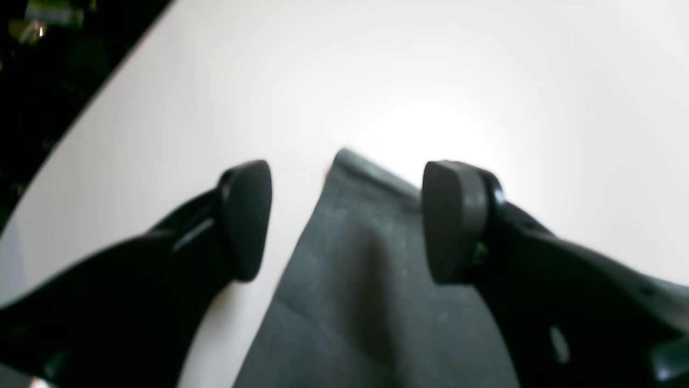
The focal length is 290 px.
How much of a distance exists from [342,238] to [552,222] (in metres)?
0.124

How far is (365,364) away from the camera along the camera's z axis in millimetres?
146

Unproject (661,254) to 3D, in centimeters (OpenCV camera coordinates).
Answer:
(18.0, 3.3, 16.5)

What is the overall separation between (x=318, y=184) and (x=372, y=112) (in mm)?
63

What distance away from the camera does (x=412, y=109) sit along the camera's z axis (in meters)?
0.201

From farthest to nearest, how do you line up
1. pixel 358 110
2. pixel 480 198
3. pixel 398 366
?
pixel 358 110 → pixel 398 366 → pixel 480 198

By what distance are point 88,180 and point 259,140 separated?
4.40 inches

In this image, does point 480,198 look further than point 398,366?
No

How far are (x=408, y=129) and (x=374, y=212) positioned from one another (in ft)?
0.205

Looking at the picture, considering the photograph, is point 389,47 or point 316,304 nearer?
point 316,304

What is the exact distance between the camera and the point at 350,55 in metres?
0.218

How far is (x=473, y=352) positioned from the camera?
14.6 centimetres

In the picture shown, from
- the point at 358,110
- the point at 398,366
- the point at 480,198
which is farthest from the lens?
the point at 358,110

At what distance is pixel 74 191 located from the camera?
0.601 feet

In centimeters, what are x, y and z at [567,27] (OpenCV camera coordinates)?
(16.9, -13.2, 22.4)

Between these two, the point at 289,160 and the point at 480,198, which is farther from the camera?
the point at 289,160

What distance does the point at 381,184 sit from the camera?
0.181 metres

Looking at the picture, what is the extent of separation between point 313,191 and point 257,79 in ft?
0.318

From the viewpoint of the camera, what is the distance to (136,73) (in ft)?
0.700

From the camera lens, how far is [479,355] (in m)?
0.146

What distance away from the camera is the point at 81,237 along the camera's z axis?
0.173 meters

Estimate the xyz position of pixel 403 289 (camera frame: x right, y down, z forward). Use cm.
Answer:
(2.9, 5.0, 15.9)

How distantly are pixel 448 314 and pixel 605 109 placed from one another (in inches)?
7.07
